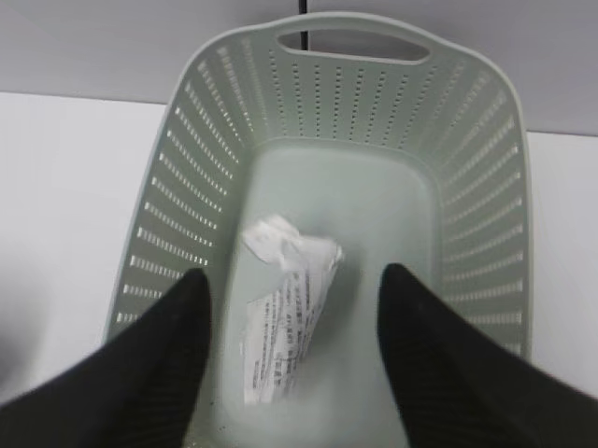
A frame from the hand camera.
The forward offset of the paper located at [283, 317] from the gripper's fingertips along the gripper's axis is 10.1 centimetres.
The left/right displacement of the paper relative to the tool tip is 0.5 centimetres left.
